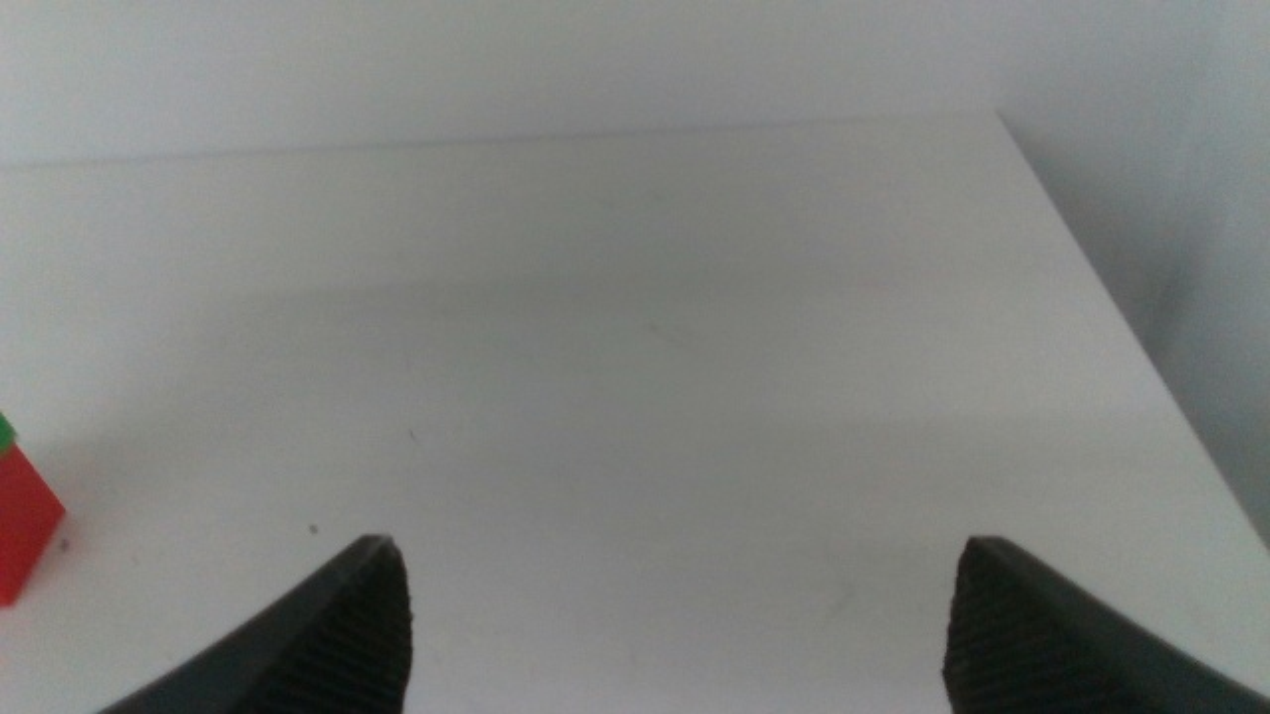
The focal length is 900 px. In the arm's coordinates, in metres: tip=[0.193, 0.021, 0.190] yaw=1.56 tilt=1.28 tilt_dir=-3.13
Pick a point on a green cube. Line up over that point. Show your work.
Green cube: at (8, 429)
Where the gripper would land: below the image
Error right in the image ≈ -0.260 m
Error up in the image ≈ 0.185 m
Image right, in the arm's axes = (cos(yaw), sin(yaw)) = (cos(1.56), sin(1.56)) = (0.011, 1.000)
Image up, in the arm's axes = (-sin(yaw), cos(yaw)) = (-1.000, 0.011)
Move = error right * image right + error up * image up = -0.260 * (0.011, 1.000) + 0.185 * (-1.000, 0.011) = (-0.188, -0.258) m
Goal = tip + move = (0.193, 0.021) + (-0.188, -0.258) = (0.005, -0.237) m
Length of the move = sqrt((-0.188)^2 + (-0.258)^2) = 0.319 m
Already lined up (within 0.02 m)? 0.319 >= 0.02, so no
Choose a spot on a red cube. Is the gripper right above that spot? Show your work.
Red cube: at (24, 520)
Where the gripper would land: below the image
Error right in the image ≈ -0.268 m
Error up in the image ≈ 0.174 m
Image right, in the arm's axes = (cos(yaw), sin(yaw)) = (cos(1.56), sin(1.56)) = (0.011, 1.000)
Image up, in the arm's axes = (-sin(yaw), cos(yaw)) = (-1.000, 0.011)
Move = error right * image right + error up * image up = -0.268 * (0.011, 1.000) + 0.174 * (-1.000, 0.011) = (-0.177, -0.266) m
Goal = tip + move = (0.193, 0.021) + (-0.177, -0.266) = (0.016, -0.245) m
Length of the move = sqrt((-0.177)^2 + (-0.266)^2) = 0.320 m
Lined up (within 0.02 m)? 0.320 >= 0.02, so no
